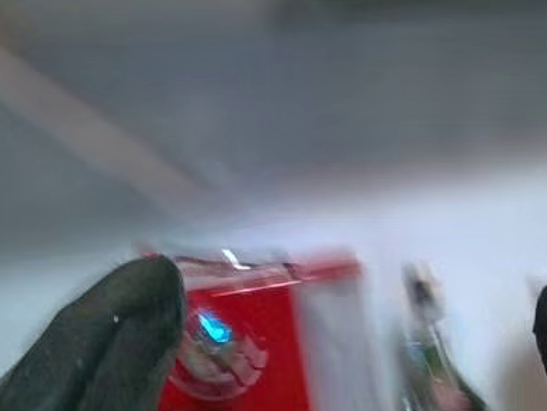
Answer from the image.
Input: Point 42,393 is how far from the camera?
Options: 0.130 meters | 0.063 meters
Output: 0.063 meters
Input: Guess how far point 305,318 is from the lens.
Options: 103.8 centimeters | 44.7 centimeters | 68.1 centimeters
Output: 44.7 centimeters
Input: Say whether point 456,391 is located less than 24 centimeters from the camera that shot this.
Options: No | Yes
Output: No
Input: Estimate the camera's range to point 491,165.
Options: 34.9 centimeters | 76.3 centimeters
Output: 76.3 centimeters
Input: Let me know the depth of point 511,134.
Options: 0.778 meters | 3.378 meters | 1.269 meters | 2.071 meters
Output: 0.778 meters
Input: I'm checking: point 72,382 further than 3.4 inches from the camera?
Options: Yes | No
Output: No
